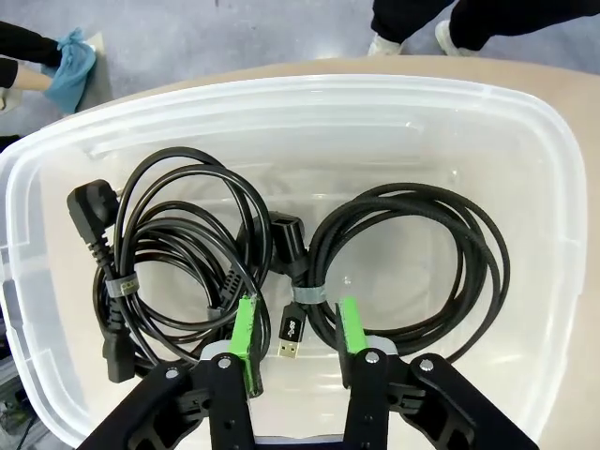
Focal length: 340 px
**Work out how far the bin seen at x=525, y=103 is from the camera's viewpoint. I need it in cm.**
11.1 centimeters

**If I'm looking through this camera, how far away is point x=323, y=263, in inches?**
7.5 inches

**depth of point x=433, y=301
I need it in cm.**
23.7 centimeters

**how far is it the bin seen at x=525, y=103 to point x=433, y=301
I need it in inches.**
6.4 inches

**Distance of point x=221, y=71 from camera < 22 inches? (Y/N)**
N

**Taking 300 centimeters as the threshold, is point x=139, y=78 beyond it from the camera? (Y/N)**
N

